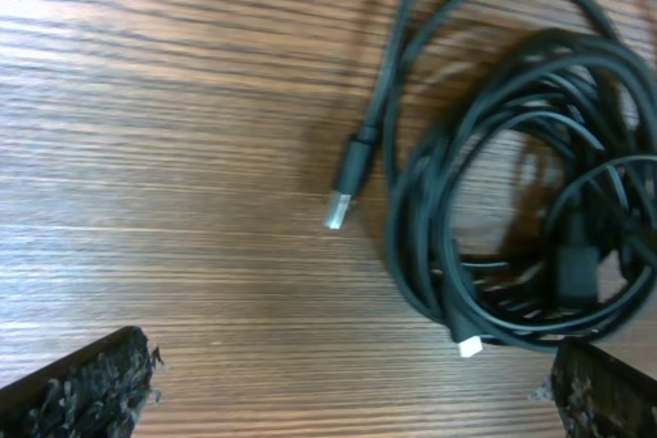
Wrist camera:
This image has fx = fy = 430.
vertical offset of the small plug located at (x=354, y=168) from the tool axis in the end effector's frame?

2.6 cm up

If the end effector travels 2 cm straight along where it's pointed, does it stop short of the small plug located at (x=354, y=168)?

yes

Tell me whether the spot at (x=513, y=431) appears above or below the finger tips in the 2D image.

below

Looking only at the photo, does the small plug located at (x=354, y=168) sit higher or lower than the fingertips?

higher

